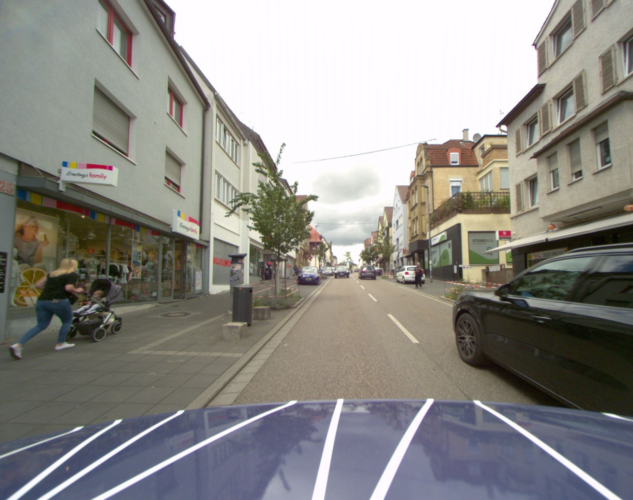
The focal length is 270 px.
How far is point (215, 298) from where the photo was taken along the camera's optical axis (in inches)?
523

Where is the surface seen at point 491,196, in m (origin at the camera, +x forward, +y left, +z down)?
(19.76, -13.69, -4.14)

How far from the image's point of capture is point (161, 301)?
10.2 metres

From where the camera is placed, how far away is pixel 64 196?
6.19 meters

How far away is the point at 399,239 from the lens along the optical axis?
43732 millimetres

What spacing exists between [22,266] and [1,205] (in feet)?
7.21

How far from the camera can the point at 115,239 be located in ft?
39.9

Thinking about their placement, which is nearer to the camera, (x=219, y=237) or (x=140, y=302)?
(x=140, y=302)

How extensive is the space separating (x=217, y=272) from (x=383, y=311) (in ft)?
31.1

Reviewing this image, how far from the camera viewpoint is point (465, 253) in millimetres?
19378

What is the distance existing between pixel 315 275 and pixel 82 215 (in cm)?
1503

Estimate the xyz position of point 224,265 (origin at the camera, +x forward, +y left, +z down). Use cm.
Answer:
(1562, 508, 96)

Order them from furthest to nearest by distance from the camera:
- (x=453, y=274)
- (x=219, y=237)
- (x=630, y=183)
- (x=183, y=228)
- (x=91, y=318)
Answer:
(x=453, y=274), (x=219, y=237), (x=183, y=228), (x=630, y=183), (x=91, y=318)

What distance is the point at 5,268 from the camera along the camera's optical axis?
5504 mm

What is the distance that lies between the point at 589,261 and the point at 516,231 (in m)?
4.50

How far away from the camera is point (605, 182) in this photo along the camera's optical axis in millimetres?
7545

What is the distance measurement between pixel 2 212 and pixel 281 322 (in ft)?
19.8

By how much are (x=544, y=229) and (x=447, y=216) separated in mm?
10890

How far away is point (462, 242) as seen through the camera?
19.5 metres

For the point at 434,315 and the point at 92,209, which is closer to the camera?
the point at 92,209

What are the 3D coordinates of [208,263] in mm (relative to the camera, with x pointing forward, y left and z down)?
(13608, 5194, 710)

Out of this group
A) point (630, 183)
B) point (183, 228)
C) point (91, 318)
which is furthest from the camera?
point (183, 228)

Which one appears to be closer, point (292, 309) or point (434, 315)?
point (434, 315)
